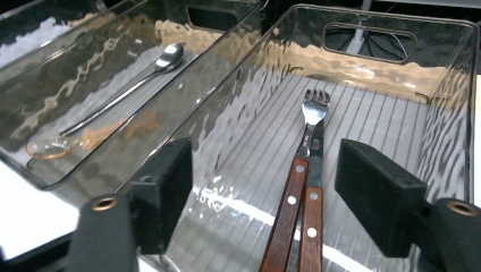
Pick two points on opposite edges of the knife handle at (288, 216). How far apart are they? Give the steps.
Physical size: about 1.4 cm
Edge pixels: (277, 213), (297, 219)
Size in the image = sqrt((297 - 277)^2 + (219 - 213)^2) = 21 px
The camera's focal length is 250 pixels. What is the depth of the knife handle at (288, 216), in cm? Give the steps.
Distance = focal length * physical size / size in the image = 250 * 1.4 / 21 = 16.7 cm
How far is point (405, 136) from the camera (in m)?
0.219
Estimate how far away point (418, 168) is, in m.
0.199
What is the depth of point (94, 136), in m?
0.258
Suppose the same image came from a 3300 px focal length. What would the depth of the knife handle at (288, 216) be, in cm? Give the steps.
Distance = focal length * physical size / size in the image = 3300 * 1.4 / 21 = 220.0 cm
